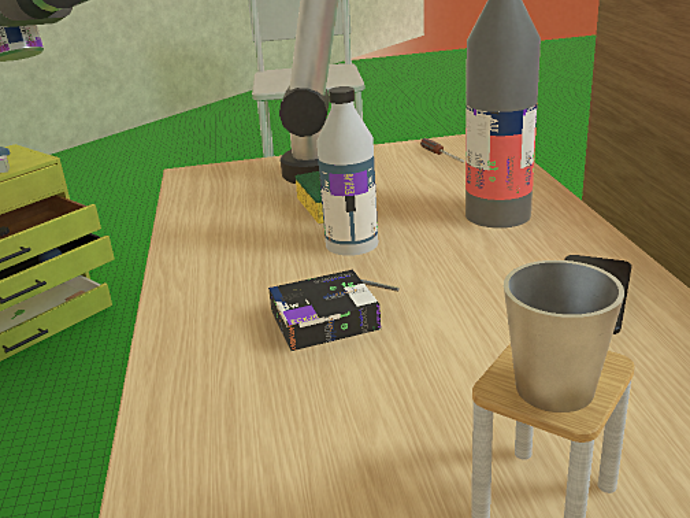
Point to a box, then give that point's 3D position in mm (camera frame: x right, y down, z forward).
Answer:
[323,309], at (-21, 50, 730)

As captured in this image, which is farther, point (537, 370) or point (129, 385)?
point (129, 385)

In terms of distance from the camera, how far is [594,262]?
828mm

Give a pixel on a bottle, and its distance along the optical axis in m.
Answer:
(501, 108), 0.872 m

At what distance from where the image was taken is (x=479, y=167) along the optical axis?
91.9cm

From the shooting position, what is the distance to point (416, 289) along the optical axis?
0.815 m

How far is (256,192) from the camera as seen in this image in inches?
43.93

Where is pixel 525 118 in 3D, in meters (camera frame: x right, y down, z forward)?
(0.220, -0.172, 0.883)

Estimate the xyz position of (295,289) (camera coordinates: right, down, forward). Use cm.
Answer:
(-5.3, 3.3, 76.9)

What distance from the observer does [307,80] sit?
1.072m

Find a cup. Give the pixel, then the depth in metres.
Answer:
[560,341], 0.414 metres

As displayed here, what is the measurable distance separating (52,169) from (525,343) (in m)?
2.002

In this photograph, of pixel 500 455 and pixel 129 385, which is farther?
pixel 129 385

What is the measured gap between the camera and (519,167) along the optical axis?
0.910 meters

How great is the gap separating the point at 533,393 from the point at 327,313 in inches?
12.11

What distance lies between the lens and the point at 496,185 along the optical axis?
918 millimetres

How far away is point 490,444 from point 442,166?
0.733 m

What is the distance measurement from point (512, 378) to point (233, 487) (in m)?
0.236

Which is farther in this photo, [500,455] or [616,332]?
[616,332]

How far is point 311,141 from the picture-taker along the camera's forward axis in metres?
1.116
